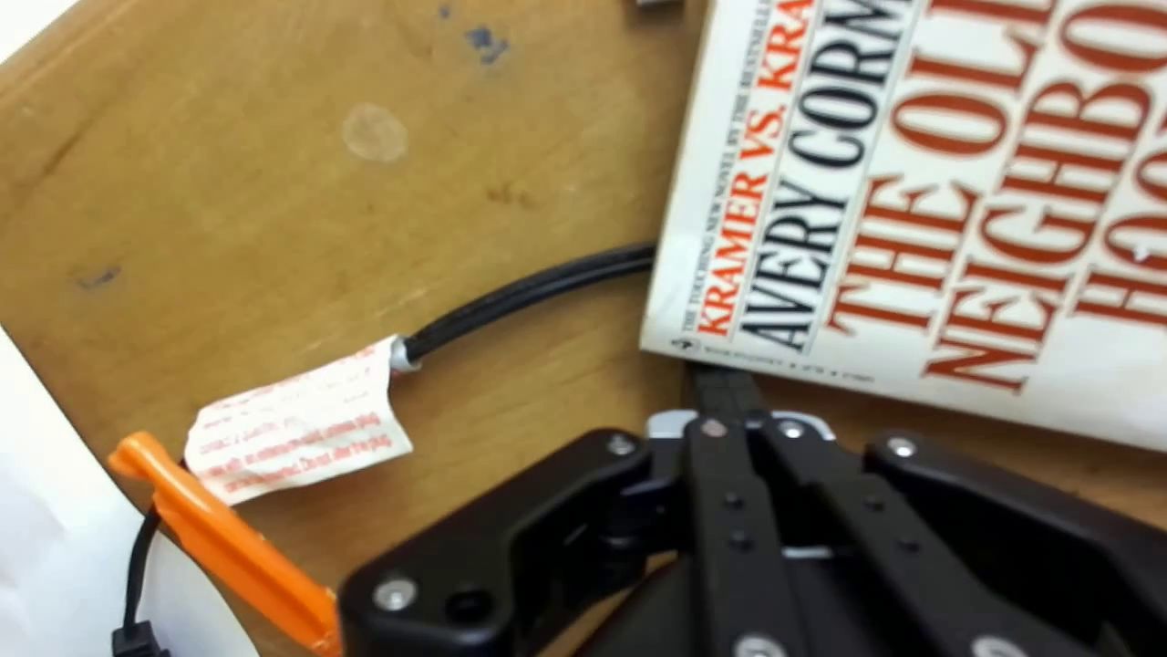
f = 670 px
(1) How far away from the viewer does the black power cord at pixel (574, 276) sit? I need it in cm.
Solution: 17.0 centimeters
